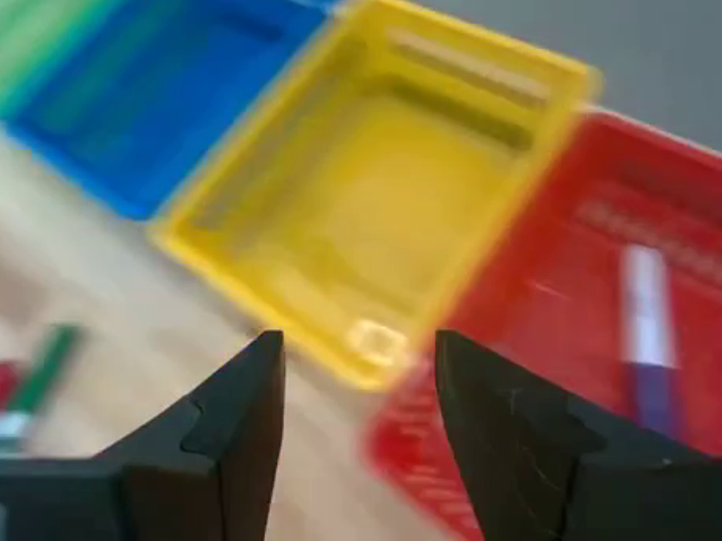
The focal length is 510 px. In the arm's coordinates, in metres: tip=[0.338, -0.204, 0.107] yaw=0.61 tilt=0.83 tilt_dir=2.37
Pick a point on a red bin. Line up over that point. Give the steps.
Red bin: pixel (719, 289)
Where the gripper would land: (382, 398)
Gap right in the image ≈ 0.134 m
Gap up in the image ≈ 0.047 m
Image right, in the arm's axes = (cos(yaw), sin(yaw)) = (cos(0.61), sin(0.61)) = (0.820, 0.573)
Image up, in the arm's axes = (-sin(yaw), cos(yaw)) = (-0.573, 0.820)
Move = gap right × image right + gap up × image up = 0.134 × (0.820, 0.573) + 0.047 × (-0.573, 0.820) = (0.083, 0.115) m
New position = tip + move = (0.338, -0.204) + (0.083, 0.115) = (0.421, -0.089) m
Distance to move = √(0.083² + 0.115²) = 0.142 m
Lined up before the move (within 0.02 m)? 0.142 ≥ 0.02, so no
